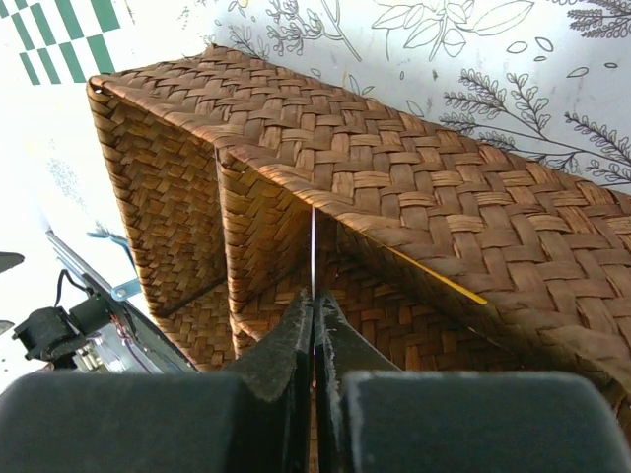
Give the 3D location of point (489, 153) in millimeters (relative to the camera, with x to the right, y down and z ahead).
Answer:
(65, -31, 159)

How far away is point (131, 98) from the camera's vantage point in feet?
0.60

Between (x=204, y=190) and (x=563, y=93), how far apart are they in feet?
0.75

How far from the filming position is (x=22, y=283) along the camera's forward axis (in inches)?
38.84

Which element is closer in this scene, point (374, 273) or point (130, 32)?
point (374, 273)

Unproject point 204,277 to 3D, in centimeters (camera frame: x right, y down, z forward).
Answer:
(-8.8, 3.3, 34.0)

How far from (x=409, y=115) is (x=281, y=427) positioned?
15.6 centimetres

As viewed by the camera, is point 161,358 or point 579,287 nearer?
point 579,287

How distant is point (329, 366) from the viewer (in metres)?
0.08

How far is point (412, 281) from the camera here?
0.751 feet

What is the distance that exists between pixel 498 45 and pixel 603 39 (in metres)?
0.03

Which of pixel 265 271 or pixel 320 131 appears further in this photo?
pixel 265 271

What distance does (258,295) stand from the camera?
21.9 cm

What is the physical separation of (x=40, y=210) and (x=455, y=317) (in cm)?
102.7

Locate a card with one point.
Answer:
[313,246]

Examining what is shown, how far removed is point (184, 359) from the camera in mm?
639

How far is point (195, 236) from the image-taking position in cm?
31.5

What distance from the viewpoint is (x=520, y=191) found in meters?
0.14
